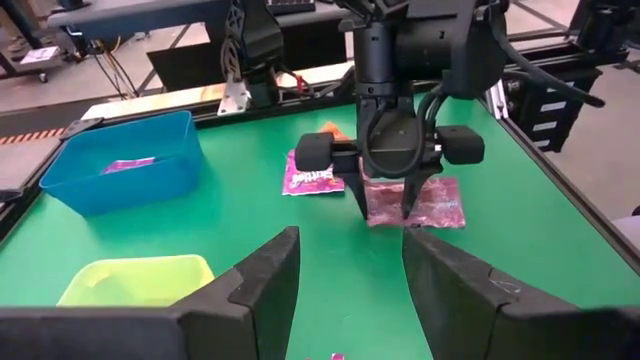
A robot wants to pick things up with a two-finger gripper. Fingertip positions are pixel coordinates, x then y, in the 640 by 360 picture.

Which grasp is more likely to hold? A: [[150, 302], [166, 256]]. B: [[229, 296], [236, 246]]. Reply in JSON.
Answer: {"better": "A", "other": "slips"}

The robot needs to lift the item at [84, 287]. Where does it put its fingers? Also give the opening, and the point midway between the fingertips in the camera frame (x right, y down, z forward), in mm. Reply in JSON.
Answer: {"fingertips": [[126, 307], [139, 255]], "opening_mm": 59, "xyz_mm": [-185, 94, 314]}

